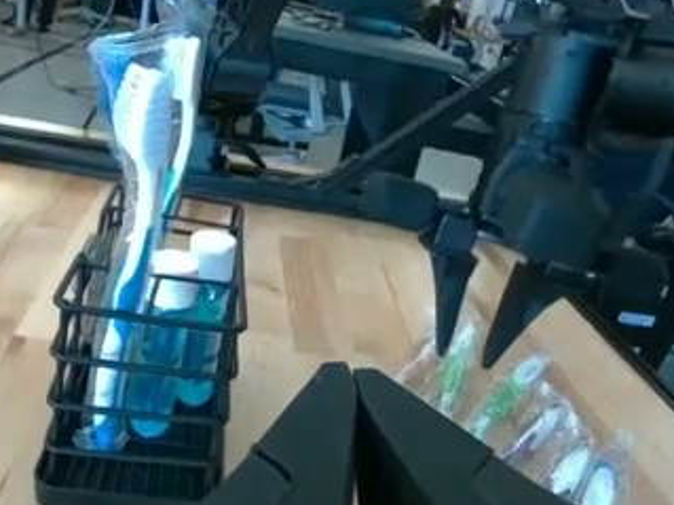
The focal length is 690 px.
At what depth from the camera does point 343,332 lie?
1.650ft

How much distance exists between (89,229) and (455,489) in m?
0.555

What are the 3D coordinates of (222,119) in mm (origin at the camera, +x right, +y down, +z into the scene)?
(-122, -140, 721)

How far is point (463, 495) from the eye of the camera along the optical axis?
6.6 cm

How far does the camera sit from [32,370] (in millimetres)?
377

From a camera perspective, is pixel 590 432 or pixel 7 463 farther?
pixel 590 432

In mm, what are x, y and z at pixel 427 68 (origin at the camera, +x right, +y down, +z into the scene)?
(142, -291, 1110)

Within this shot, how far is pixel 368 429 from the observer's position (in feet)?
0.288

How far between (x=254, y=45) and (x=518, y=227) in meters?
0.368

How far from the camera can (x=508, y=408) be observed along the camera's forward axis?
45.0 centimetres

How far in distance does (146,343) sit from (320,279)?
30.1 cm

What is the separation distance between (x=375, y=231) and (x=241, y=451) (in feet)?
1.358

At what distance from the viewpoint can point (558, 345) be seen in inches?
22.46

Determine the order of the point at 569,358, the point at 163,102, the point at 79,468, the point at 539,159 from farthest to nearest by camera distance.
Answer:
the point at 569,358 > the point at 539,159 > the point at 79,468 > the point at 163,102

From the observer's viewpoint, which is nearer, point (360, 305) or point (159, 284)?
point (159, 284)

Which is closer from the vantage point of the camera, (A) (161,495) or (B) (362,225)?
(A) (161,495)

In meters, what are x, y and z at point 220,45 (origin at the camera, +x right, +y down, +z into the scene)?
(-0.111, -0.195, 0.646)

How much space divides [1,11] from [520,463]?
16.149 feet

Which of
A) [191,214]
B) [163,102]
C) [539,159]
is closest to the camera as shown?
[163,102]

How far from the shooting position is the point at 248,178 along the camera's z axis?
29.08 inches

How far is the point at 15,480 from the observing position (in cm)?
29.9

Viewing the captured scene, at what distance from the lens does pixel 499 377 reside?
0.488m

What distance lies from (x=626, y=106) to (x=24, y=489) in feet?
1.167
